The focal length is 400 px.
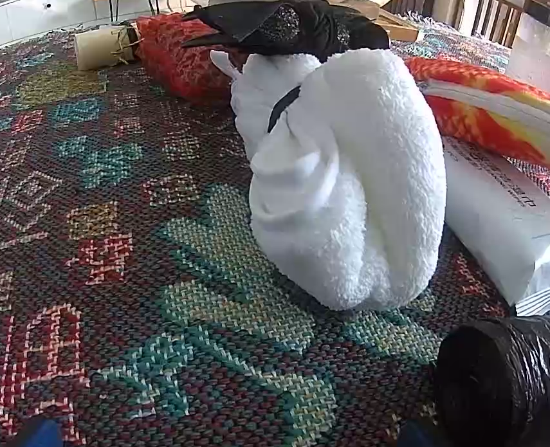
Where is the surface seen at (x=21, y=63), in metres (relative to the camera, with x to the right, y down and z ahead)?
(-0.257, -0.187, 0.338)

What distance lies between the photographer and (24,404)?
0.318 feet

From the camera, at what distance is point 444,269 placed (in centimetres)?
16.0

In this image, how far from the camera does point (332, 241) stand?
108 millimetres

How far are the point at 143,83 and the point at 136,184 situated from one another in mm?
133

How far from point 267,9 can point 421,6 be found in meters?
2.71

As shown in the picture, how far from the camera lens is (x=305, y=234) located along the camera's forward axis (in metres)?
0.11

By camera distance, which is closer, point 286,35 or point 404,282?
point 404,282

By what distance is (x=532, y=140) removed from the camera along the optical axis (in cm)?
16.5

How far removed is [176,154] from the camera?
20.1 centimetres

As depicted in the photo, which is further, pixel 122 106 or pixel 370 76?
pixel 122 106

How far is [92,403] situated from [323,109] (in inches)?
4.61

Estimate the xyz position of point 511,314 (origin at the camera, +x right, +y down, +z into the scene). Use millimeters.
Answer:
(103, 33, 146)

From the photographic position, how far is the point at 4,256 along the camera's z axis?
14.1 cm

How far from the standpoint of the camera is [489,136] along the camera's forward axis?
0.584ft

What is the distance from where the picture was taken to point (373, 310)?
0.458 feet

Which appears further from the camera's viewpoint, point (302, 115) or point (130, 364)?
point (302, 115)

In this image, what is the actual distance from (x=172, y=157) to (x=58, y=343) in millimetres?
113

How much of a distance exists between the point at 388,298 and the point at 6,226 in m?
0.17

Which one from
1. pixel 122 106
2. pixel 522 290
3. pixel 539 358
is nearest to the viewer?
pixel 539 358

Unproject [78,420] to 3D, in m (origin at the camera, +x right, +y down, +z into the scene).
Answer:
(-0.058, 0.057, 0.096)

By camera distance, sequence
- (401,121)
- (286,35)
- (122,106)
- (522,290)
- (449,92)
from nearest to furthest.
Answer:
(401,121) < (522,290) < (286,35) < (449,92) < (122,106)

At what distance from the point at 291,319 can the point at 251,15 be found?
11.5 cm
